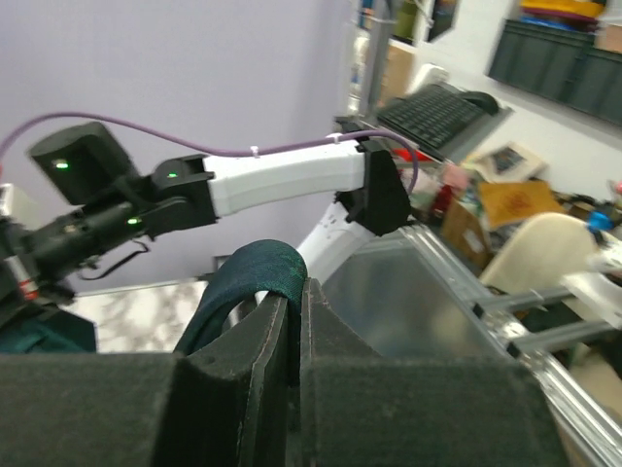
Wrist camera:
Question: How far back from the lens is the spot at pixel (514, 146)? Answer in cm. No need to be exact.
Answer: That's 232cm.

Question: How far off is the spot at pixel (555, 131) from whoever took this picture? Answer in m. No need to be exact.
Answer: The spot at pixel (555, 131) sits about 2.12m away.

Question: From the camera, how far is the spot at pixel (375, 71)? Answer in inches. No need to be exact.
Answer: About 27in.

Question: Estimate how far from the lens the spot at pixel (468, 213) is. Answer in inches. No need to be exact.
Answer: It's 91in away.

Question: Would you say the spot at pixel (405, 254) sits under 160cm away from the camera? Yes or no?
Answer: Yes.

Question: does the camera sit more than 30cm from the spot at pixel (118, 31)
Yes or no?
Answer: Yes.

